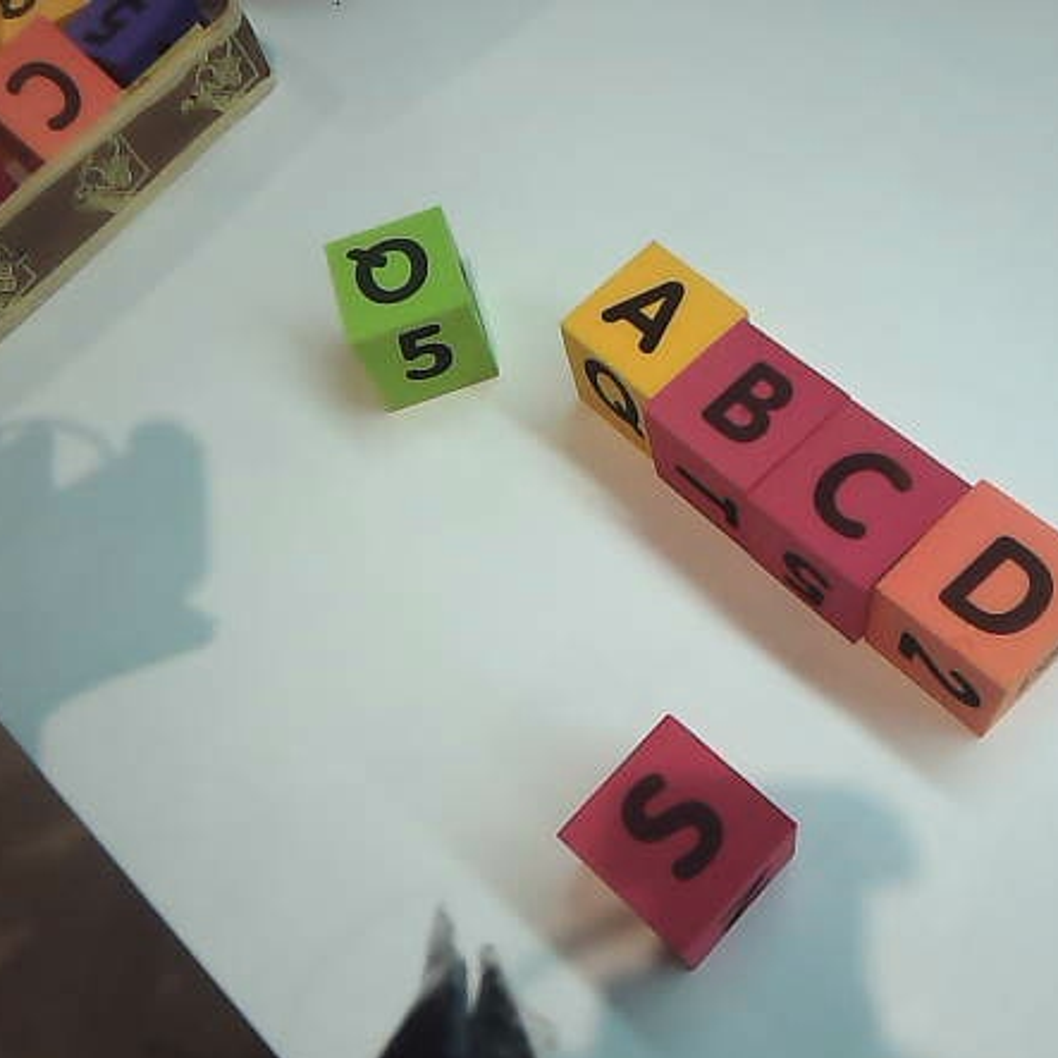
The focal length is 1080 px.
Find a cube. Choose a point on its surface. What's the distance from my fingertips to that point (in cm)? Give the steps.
Where the fingertips would meet: at (468, 992), depth ≈ 9.6 cm
Cube: at (409, 311), depth ≈ 41.6 cm
Ahead = object depth - fingertip depth = 41.6 - 9.6 = 32.0 cm
Right of the fingertips ≈ -5.3 cm
Down from the fingertips ≈ -13.6 cm
Distance = sqrt(ahead^2 + right^2 + down^2) = sqrt(32.0^2 + (-5.3)^2 + (-13.6)^2) = 35.2 cm
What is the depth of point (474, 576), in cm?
42.2
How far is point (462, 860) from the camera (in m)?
0.378
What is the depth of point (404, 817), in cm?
38.8
